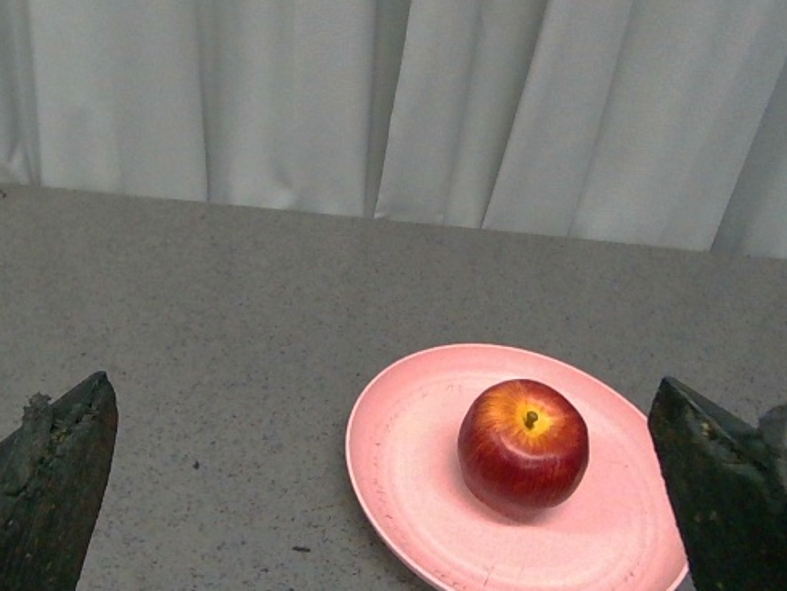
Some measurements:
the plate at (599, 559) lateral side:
right
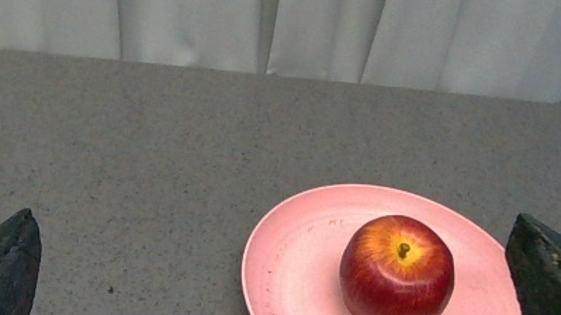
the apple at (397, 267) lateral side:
right
